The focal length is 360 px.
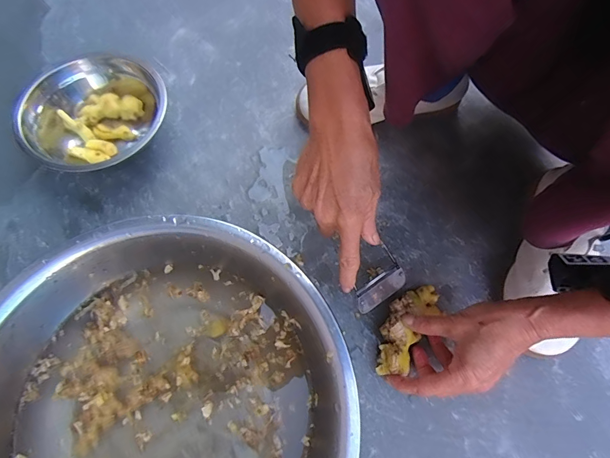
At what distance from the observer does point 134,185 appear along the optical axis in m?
0.450

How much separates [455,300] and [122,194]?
417mm

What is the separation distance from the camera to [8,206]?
43.3cm

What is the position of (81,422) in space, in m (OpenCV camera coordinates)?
(-0.202, 0.175, 0.325)

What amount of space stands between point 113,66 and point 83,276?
0.286 metres

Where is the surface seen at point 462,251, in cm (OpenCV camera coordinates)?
(18.9, 2.7, 44.3)

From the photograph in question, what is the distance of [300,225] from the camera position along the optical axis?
445mm

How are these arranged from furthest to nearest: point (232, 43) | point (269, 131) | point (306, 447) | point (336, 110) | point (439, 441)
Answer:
point (232, 43), point (269, 131), point (439, 441), point (306, 447), point (336, 110)

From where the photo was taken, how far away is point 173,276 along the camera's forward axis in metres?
0.377

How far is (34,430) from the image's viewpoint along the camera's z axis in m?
0.321

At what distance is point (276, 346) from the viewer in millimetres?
359

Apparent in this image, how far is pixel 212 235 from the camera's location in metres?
0.338

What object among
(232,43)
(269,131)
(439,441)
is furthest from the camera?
(232,43)

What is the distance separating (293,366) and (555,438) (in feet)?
0.890

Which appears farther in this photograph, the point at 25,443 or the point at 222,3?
the point at 222,3

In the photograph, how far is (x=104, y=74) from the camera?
0.471 metres

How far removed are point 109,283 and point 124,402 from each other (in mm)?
116

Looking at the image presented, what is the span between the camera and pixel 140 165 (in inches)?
18.13

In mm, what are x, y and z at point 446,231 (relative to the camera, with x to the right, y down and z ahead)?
(173, 3, 452)

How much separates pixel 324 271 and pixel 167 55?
15.54 inches

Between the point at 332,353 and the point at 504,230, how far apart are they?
29.0cm

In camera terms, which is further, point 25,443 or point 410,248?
point 410,248

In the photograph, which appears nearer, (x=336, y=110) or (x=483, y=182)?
(x=336, y=110)
